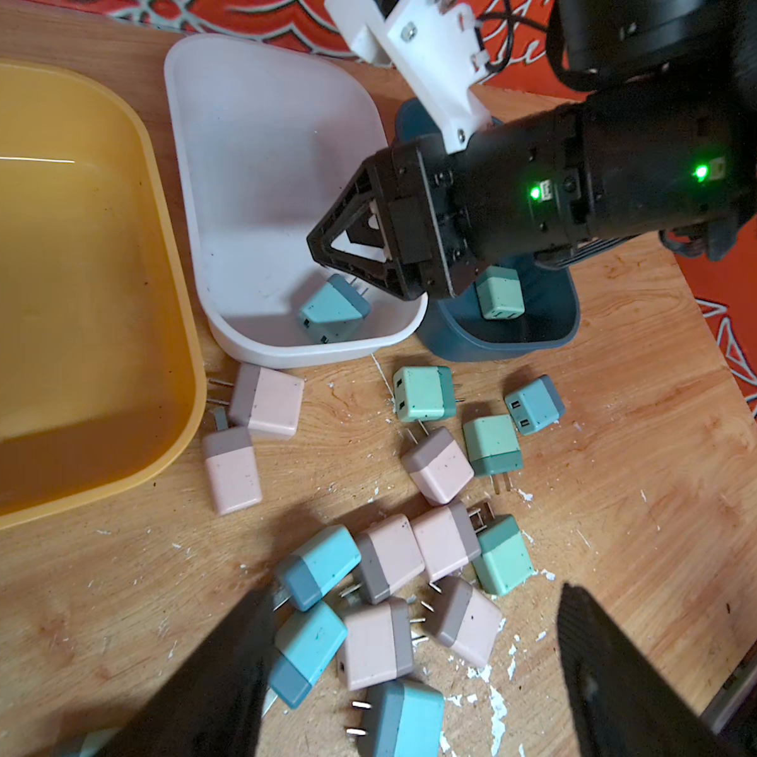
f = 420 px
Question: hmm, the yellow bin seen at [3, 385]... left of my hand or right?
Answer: Left.

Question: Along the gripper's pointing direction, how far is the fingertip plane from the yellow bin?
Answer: 154 mm.

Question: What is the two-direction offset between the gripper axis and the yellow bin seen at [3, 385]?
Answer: Left: 239 mm; down: 33 mm.

